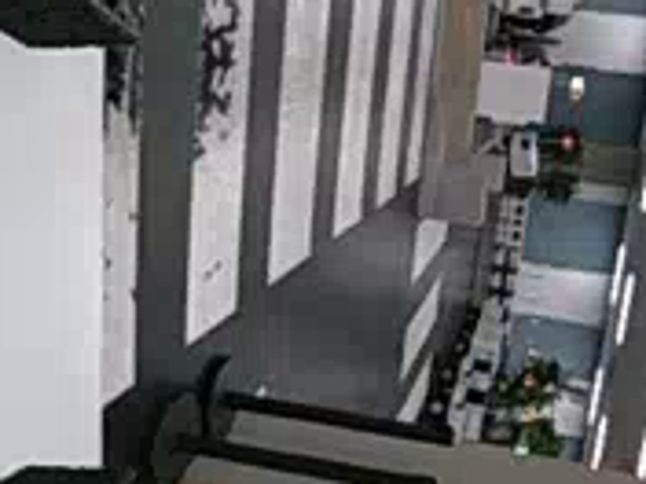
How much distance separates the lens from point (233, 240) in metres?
2.958

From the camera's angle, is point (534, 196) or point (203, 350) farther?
point (534, 196)

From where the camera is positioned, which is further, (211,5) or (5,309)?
(211,5)

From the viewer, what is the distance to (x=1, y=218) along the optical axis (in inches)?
21.84

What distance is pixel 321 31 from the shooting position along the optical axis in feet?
11.571

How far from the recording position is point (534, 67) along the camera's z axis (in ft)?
27.879

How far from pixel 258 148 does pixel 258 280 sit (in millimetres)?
553

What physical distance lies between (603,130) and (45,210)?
545.93 inches

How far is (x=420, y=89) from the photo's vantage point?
236.40 inches

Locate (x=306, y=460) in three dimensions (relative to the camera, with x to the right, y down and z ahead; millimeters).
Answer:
(-45, 681, 2490)

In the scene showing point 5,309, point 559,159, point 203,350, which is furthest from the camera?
point 559,159

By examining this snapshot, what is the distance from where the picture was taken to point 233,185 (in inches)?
113.37

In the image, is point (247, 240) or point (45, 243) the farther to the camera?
point (247, 240)

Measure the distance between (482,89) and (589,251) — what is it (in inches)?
244.77

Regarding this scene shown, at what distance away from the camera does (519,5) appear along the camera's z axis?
8.708m

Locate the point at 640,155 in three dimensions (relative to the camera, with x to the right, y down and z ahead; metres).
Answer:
(5.482, -1.498, 13.211)

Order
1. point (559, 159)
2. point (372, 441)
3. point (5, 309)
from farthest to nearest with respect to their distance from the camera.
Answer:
point (559, 159), point (372, 441), point (5, 309)

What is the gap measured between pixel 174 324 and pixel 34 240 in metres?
2.047

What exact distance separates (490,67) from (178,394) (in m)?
6.592

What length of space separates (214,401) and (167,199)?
2.850 ft

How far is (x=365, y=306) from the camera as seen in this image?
528.5cm

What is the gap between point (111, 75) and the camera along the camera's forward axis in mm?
2040

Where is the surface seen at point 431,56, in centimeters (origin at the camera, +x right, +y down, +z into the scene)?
(86.4, -146.2, 624.5)
